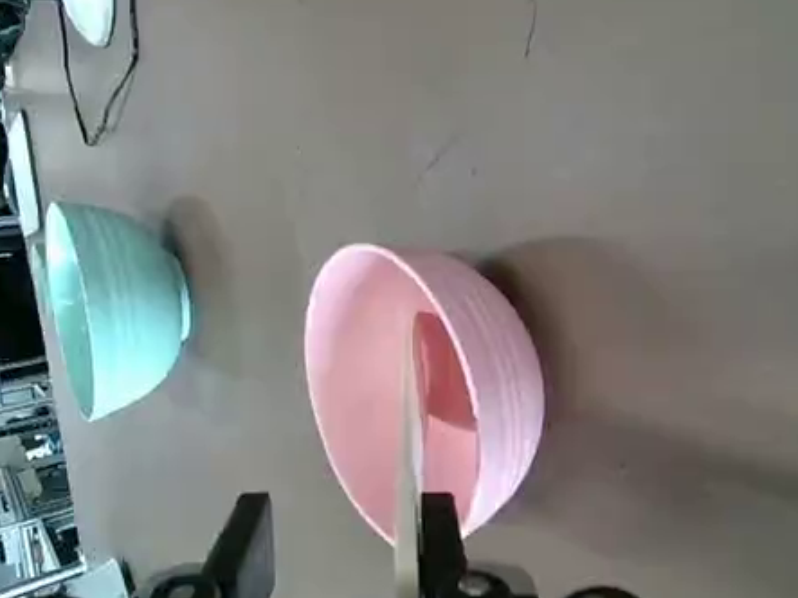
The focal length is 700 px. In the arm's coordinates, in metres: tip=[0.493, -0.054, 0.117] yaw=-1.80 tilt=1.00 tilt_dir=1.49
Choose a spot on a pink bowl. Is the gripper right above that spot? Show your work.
Pink bowl: at (481, 364)
Going straight down, the gripper lands at: (682, 396)
Error right in the picture ~ -0.037 m
Error up in the picture ~ 0.011 m
Picture right, in the arm's axes = (cos(yaw), sin(yaw)) = (cos(-1.80), sin(-1.80)) = (-0.227, -0.974)
Picture up, in the arm's axes = (-sin(yaw), cos(yaw)) = (0.974, -0.227)
Move = error right * picture right + error up * picture up = -0.037 * (-0.227, -0.974) + 0.011 * (0.974, -0.227) = (0.019, 0.034) m
Target = tip + move = (0.493, -0.054) + (0.019, 0.034) = (0.512, -0.020) m
Distance to move = sqrt(0.019**2 + 0.034**2) = 0.039 m
Lined up (within 0.02 m)? 0.039 >= 0.02, so no
